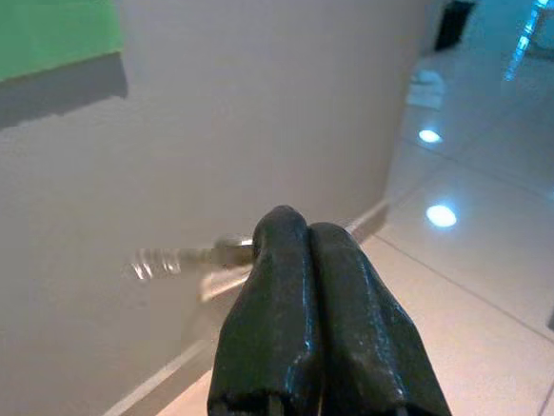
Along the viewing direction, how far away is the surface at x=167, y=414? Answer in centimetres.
78.6cm.
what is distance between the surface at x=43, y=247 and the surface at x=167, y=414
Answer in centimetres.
51.7cm.
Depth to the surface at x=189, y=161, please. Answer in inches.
21.0in.
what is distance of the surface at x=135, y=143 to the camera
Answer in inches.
18.1in.
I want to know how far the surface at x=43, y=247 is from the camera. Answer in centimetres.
43.8cm.
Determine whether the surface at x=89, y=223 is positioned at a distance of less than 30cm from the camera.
No.
